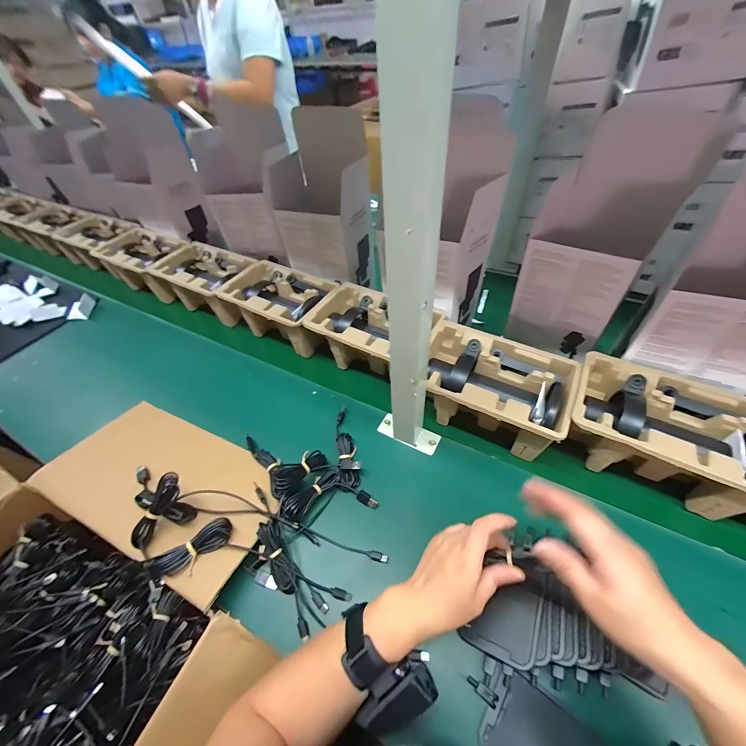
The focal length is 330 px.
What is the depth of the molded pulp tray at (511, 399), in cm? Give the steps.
Edge pixels: (428, 373), (571, 419)
Real span ≈ 24.0 cm
Span in pixels = sqrt((571 - 428)^2 + (419 - 373)^2) = 150 px
Distance from the camera = focal length * real span / span in pixels = 330 * 24.0 / 150 = 52.8 cm
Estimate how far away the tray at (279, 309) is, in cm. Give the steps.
Edge pixels: (219, 295), (338, 283)
Real span ≈ 25.9 cm
Span in pixels = sqrt((338 - 219)^2 + (295 - 283)^2) = 120 px
Distance from the camera = focal length * real span / span in pixels = 330 * 25.9 / 120 = 71.2 cm
